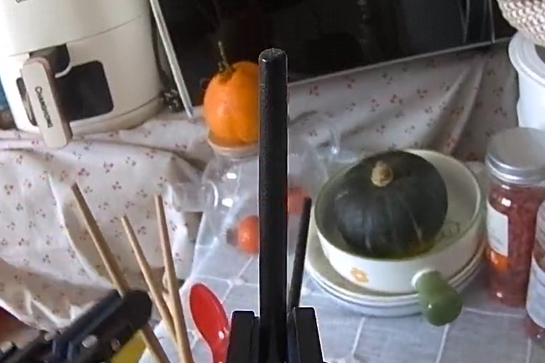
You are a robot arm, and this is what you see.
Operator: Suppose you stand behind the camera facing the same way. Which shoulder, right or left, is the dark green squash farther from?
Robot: Left.
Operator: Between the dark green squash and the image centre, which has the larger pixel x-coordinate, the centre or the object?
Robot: The object.
